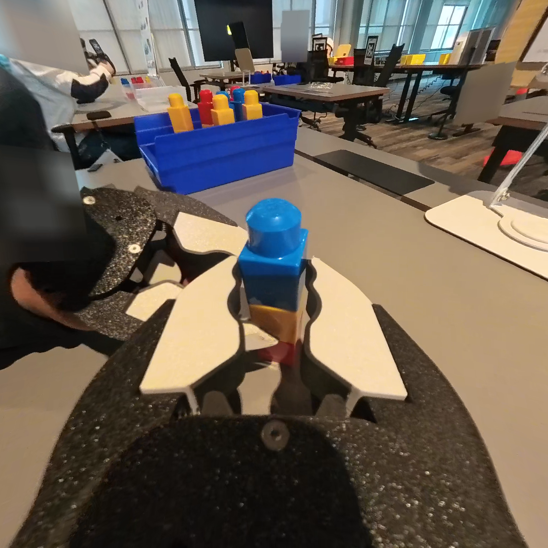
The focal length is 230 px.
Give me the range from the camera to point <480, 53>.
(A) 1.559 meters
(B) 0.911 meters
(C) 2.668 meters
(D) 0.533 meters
C
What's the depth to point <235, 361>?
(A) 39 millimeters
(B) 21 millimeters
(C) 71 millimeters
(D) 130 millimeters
C
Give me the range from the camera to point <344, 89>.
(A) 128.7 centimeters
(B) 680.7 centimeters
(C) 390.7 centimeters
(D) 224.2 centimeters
D
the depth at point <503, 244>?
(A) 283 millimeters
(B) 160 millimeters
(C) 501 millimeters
A
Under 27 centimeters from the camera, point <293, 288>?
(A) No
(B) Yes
B
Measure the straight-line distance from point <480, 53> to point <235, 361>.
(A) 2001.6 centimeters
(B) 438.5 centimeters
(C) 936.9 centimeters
B
